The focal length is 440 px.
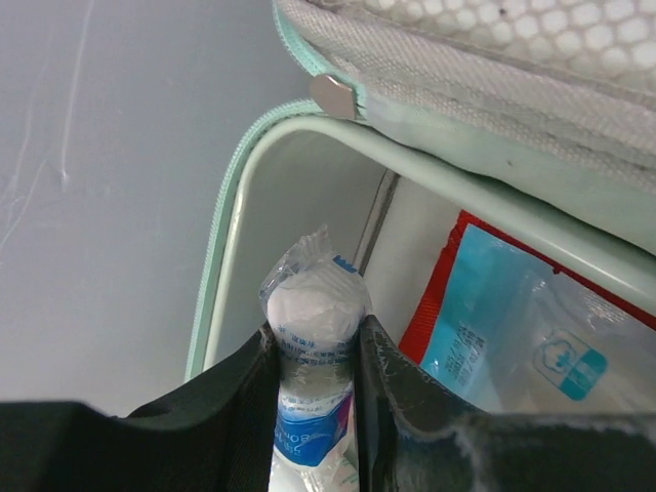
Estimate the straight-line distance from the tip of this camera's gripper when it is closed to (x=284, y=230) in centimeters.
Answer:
3.6

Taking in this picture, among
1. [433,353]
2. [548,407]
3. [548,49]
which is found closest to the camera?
[548,49]

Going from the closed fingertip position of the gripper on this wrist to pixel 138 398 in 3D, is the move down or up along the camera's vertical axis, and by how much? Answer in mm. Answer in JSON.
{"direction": "down", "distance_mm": 52}

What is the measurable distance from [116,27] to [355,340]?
115 millimetres

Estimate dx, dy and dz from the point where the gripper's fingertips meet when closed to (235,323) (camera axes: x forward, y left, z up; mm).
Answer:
(18, 34, -2)

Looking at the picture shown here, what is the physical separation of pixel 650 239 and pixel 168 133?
0.149 metres

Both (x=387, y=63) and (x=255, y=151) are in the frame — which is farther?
(x=255, y=151)

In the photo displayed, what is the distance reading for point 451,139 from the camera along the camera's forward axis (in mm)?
81

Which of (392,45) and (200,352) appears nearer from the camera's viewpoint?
(392,45)

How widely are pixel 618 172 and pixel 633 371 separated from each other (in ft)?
0.232

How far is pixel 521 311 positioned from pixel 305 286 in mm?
66

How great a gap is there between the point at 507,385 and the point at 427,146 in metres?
0.084

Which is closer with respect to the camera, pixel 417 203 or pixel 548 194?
pixel 548 194

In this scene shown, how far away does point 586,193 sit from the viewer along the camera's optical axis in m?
0.065

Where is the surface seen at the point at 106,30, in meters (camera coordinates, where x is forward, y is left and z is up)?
(0.131, 0.064, 0.063)

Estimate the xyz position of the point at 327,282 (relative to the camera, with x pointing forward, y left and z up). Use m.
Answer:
(0.123, 0.000, -0.010)

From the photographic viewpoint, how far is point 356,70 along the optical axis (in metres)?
0.087

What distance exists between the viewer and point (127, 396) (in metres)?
0.223

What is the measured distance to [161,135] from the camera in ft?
0.522

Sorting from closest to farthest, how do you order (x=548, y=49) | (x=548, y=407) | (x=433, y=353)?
(x=548, y=49)
(x=548, y=407)
(x=433, y=353)

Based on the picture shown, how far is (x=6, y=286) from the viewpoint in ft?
0.507

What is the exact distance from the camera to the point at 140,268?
186 millimetres

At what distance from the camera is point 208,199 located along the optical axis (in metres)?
0.187

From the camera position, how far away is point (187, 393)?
0.282ft

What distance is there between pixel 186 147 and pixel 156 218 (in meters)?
0.032

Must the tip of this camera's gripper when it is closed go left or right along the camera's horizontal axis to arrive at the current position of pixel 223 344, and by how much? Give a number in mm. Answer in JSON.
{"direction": "left", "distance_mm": 39}

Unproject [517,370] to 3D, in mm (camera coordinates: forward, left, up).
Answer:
(128, -57, -37)
